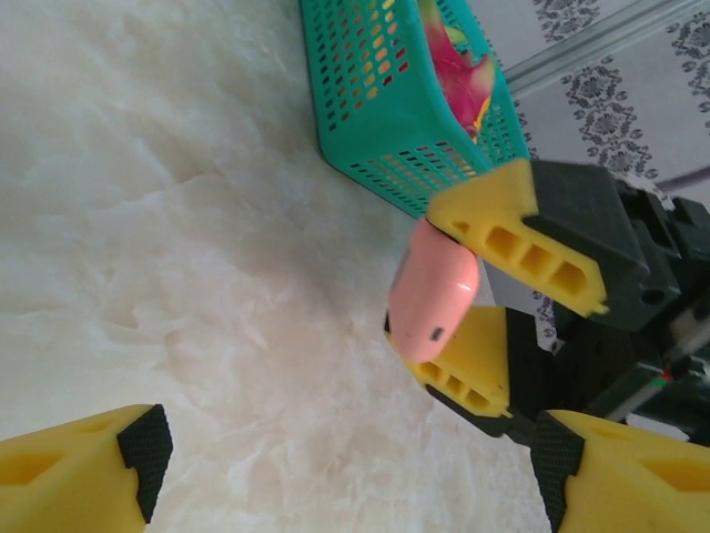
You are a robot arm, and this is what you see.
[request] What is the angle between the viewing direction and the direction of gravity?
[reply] About 60 deg
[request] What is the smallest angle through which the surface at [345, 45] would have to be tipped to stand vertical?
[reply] About 12 deg
